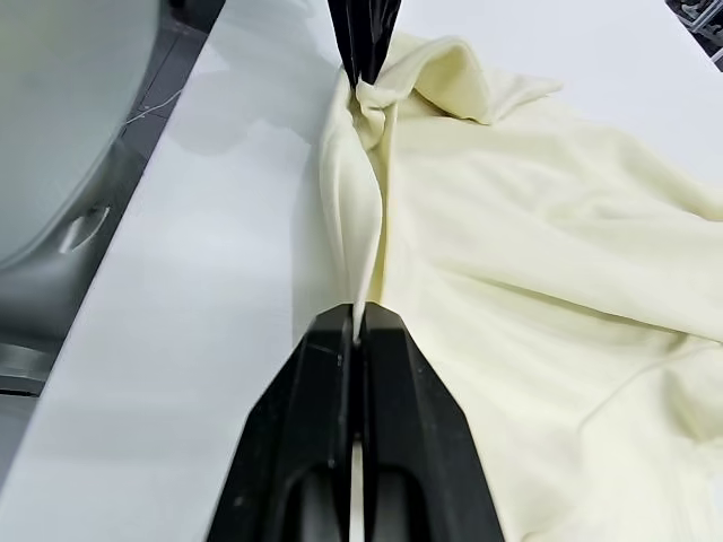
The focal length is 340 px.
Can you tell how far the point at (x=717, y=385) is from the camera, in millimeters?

about 172 mm

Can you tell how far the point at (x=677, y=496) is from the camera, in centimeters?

about 15 cm

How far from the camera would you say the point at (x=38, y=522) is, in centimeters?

about 8 cm

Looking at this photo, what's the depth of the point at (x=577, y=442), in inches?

about 6 in

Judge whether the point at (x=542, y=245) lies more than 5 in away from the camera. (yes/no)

yes

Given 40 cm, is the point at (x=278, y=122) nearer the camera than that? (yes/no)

yes

